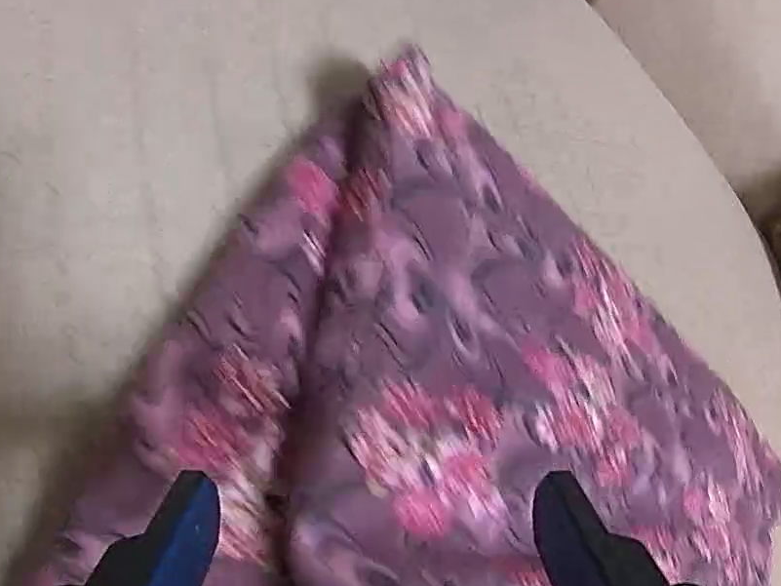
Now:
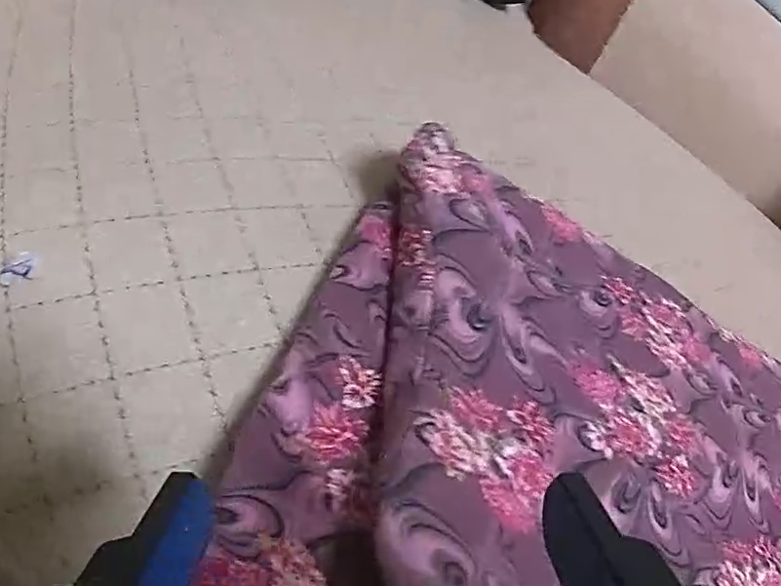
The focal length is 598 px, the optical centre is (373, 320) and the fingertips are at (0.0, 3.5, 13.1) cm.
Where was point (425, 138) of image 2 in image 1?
[404, 62]
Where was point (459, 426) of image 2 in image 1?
[390, 428]
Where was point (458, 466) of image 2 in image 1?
[382, 476]
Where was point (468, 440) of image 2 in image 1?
[398, 443]
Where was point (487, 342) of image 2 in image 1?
[428, 328]
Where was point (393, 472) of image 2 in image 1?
[312, 479]
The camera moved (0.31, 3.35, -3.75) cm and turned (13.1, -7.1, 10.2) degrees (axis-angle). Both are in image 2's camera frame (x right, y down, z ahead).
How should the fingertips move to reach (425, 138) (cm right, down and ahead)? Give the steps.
Match in image 1: (404, 62)
Lens distortion: too large to triangulate
Depth by eye ≈ 27.8 cm
Right of the camera ≈ 2.5 cm
Down from the camera ≈ -8.8 cm
From the fingertips = (right, down, depth) - fingertips = (2.5, -8.8, 27.8) - (0.0, 3.5, 13.1) = (2.5, -12.3, 14.7) cm
Between the fingers? no
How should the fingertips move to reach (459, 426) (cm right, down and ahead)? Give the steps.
Match in image 1: (390, 428)
Lens distortion: small
With the camera's turn undone = (390, 428) rotated by (-13.1, 7.1, -10.2) degrees = (502, 568)
Shift in y = 568 - 426 = 142 px
Pixels from centre = 568 - 320 = 248 px
Depth = (focal length · move down - pixels from centre · move ahead) / shift = (598 · 3.35 - 248 · (-3.75)) / 142 = (2003.3 - (-930)) / 142 = 2933.3 / 142 = 20.7 cm
Right of the camera = (x - centre x) · depth / focal length = (459 - 373) · 20.7 / 598 = 3.0 cm
Down from the camera = (y - centre y) · depth / focal length = (426 - 320) · 20.7 / 598 = 3.7 cm
From the fingertips = (right, down, depth) - fingertips = (3.0, 3.7, 20.7) - (0.0, 3.5, 13.1) = (3.0, 0.2, 7.6) cm
Between the fingers? no
